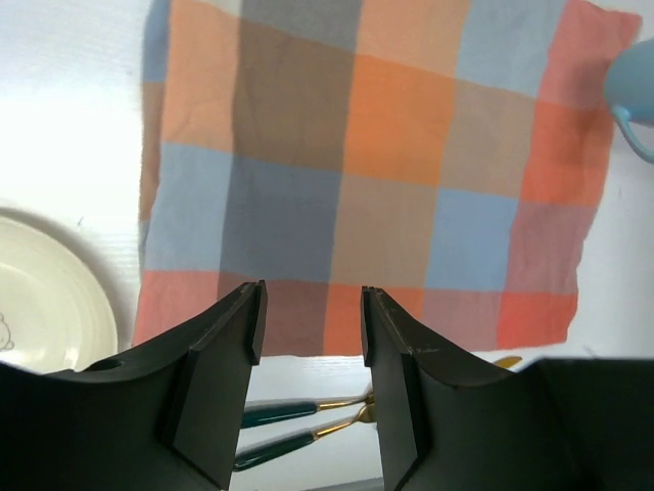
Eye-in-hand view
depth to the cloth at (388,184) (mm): 375
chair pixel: Not in view.
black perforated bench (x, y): Black perforated bench not visible.
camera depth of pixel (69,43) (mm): 281
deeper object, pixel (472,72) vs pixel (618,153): pixel (618,153)
